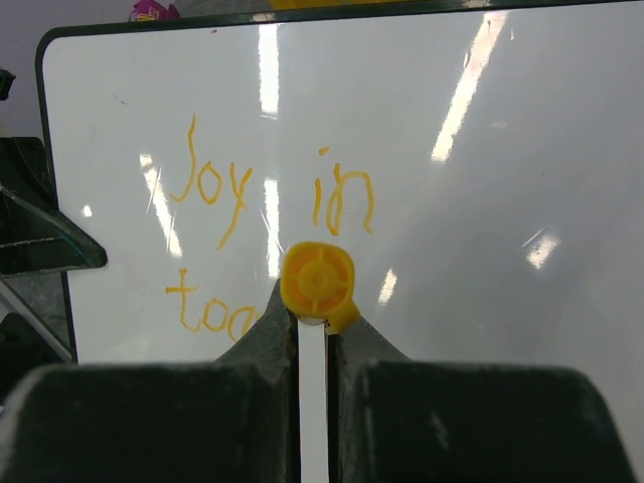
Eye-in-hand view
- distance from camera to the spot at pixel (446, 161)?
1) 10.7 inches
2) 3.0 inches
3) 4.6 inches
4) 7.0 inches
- 4
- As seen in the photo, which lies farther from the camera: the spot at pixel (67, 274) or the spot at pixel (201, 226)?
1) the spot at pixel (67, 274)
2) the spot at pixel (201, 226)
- 1
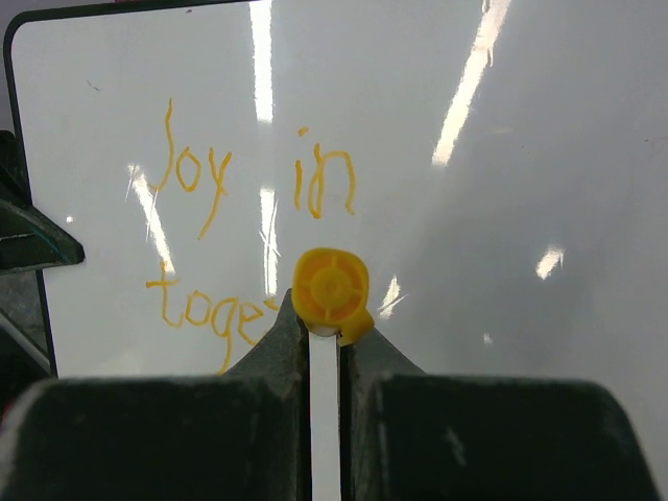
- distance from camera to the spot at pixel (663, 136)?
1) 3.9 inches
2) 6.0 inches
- 2
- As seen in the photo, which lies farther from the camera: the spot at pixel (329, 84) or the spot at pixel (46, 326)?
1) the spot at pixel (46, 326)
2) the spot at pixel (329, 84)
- 1
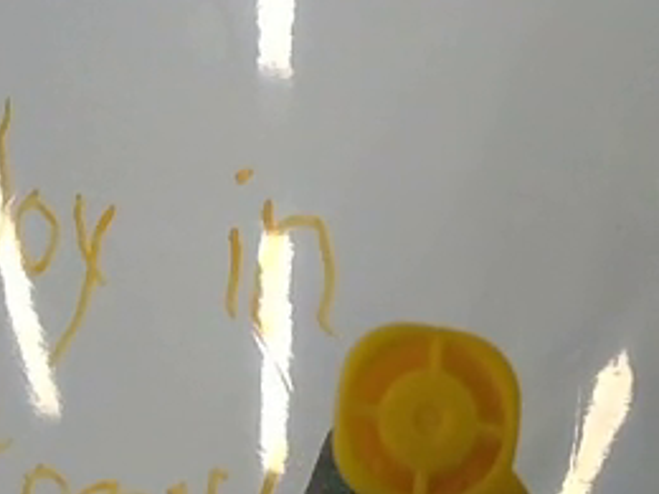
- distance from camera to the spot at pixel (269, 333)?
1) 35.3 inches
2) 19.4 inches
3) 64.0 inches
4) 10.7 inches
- 4
